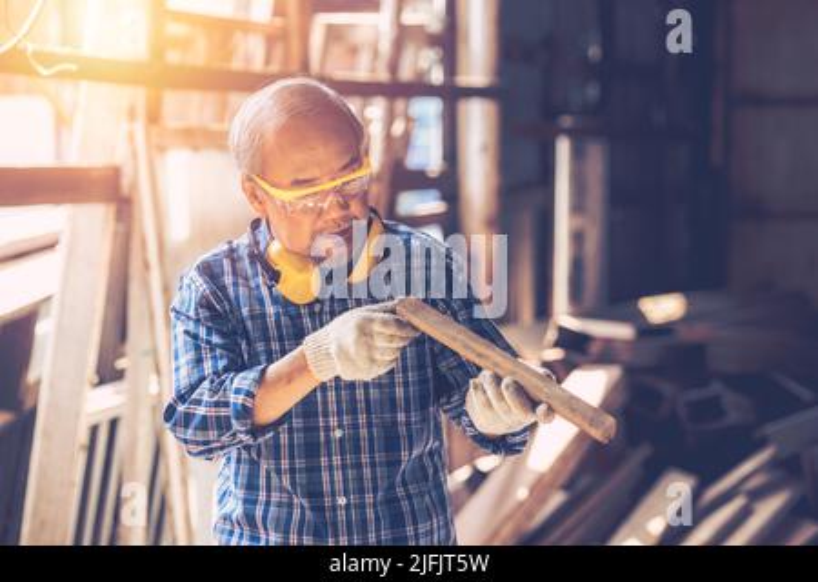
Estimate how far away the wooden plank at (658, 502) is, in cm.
390.6
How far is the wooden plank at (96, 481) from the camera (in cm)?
325.0
